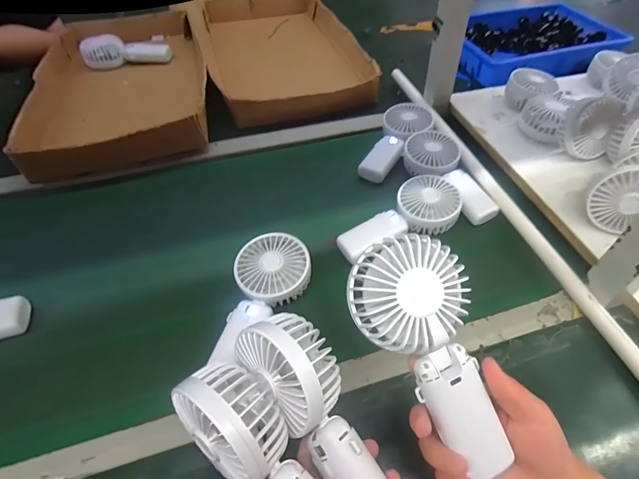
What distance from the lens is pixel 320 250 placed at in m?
0.485

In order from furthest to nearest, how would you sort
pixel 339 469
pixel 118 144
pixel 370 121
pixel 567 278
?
pixel 370 121
pixel 118 144
pixel 567 278
pixel 339 469

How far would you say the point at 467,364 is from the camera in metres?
0.257

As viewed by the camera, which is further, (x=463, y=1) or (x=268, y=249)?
(x=463, y=1)

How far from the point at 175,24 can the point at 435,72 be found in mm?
685

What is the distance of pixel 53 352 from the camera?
1.567 feet

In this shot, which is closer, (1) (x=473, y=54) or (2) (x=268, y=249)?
(2) (x=268, y=249)

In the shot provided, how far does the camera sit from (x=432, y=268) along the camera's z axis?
0.252m

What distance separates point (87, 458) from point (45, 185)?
447 millimetres

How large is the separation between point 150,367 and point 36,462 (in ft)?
0.797

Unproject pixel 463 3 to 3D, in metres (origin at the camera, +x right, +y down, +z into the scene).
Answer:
(0.220, -0.358, 0.535)

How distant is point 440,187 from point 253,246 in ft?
0.878

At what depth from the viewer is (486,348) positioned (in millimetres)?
383

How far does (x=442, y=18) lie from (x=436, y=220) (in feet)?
1.110

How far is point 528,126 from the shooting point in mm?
566

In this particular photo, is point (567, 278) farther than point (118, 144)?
No

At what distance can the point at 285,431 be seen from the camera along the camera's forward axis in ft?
0.867

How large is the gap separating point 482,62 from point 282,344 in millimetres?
738

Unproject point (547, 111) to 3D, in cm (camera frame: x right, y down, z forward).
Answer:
(36.5, -20.5, 55.1)

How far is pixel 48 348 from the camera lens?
1.549 feet

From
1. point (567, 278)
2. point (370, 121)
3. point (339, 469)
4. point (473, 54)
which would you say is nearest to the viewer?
point (339, 469)

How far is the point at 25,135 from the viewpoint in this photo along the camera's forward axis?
613 mm

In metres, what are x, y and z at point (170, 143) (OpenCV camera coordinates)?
(-0.235, -0.155, 0.614)
